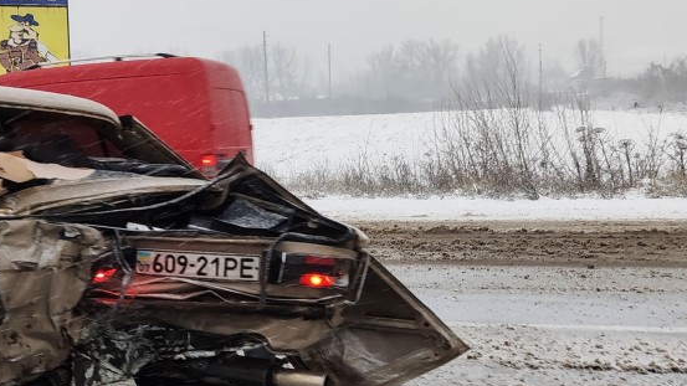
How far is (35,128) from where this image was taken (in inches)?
157

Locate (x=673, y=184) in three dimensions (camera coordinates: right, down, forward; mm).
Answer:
(6437, -156, 16490)

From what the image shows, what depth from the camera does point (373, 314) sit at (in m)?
3.81

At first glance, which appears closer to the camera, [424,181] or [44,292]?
[44,292]

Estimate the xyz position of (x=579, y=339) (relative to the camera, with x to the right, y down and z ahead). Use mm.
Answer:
(1518, 951, 5362)

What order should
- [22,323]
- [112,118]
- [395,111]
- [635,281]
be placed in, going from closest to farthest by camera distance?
[22,323] < [112,118] < [635,281] < [395,111]

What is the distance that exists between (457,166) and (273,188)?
585 inches

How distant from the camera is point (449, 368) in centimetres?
465

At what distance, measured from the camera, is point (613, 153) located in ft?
58.9

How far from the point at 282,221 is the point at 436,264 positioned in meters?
5.49

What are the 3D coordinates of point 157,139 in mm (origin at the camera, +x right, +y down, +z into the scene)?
(-1054, -301, 4537)

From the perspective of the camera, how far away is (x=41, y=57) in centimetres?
1583

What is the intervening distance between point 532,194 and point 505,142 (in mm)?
2073

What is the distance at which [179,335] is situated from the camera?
310 cm

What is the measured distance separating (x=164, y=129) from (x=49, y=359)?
6.80 metres

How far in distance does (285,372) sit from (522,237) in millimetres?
7535

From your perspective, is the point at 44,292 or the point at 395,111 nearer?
the point at 44,292

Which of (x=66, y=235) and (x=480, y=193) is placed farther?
(x=480, y=193)

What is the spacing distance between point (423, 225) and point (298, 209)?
885 cm

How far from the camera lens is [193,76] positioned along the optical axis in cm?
945

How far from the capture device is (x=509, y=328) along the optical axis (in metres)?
5.71

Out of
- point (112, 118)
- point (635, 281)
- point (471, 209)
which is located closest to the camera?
point (112, 118)

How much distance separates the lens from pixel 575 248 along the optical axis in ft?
30.9
